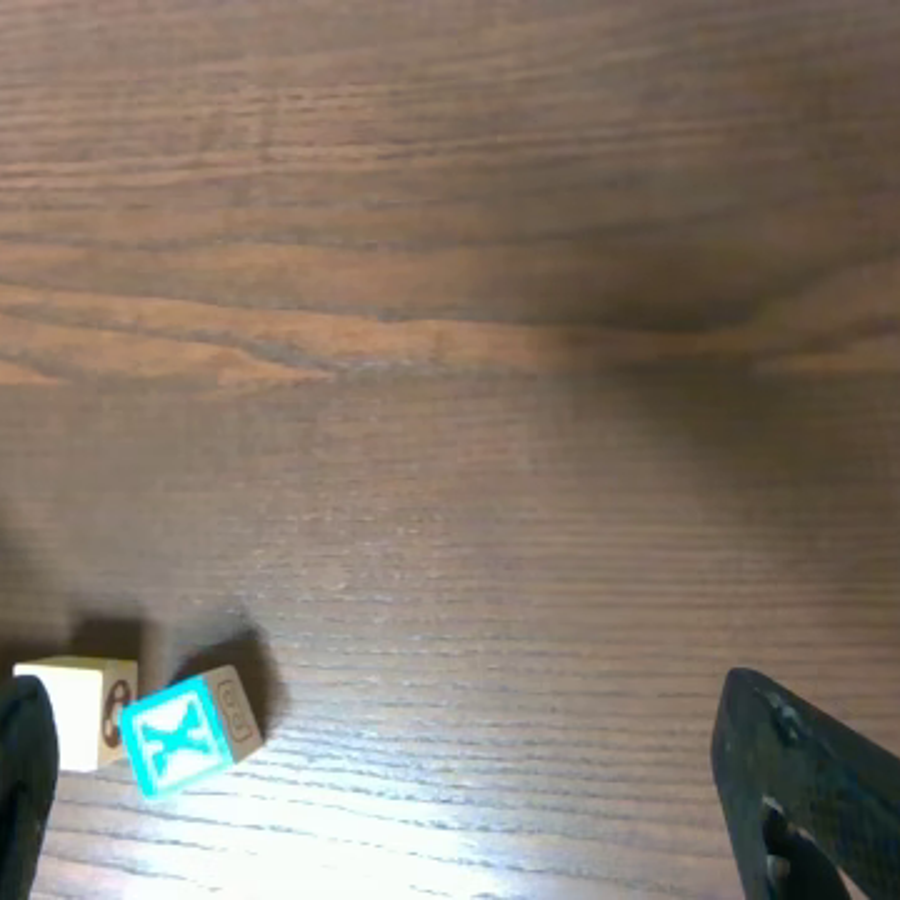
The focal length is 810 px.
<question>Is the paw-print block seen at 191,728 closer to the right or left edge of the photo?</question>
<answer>Left</answer>
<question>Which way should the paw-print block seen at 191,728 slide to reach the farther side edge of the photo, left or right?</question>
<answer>Right</answer>
